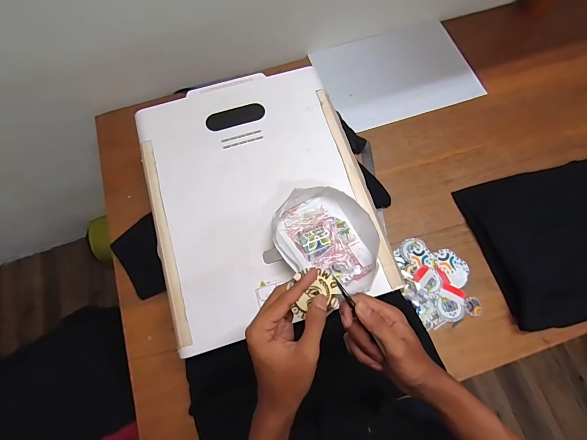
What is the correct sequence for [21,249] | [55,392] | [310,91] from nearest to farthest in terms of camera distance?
[310,91]
[55,392]
[21,249]

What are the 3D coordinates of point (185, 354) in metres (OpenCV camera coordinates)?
(-0.179, 0.223, 0.542)

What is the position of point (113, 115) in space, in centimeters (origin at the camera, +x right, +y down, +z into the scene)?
(-50.8, -29.4, 91.8)

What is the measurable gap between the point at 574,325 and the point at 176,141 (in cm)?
93.6

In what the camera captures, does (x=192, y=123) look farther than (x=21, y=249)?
No

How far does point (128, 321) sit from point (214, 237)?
0.30 m

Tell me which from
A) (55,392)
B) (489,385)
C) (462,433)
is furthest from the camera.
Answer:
(489,385)

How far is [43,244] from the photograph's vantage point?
67.70 inches

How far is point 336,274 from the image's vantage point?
0.56 metres

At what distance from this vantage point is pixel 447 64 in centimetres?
89.4

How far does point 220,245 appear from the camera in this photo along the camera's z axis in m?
0.59

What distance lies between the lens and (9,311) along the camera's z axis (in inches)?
61.04

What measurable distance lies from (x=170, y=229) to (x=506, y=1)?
1.16m

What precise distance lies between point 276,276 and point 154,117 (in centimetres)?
42.0

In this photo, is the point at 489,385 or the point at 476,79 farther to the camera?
the point at 489,385

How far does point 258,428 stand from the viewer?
333 millimetres

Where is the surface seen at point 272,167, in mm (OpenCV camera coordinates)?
(-42, -104, 645)

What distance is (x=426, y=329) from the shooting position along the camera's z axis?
2.270 feet

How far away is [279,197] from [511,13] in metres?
0.98

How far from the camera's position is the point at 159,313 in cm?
71.9

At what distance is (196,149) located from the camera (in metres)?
0.65

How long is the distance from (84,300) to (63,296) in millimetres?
103

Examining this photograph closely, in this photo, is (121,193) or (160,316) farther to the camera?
(121,193)
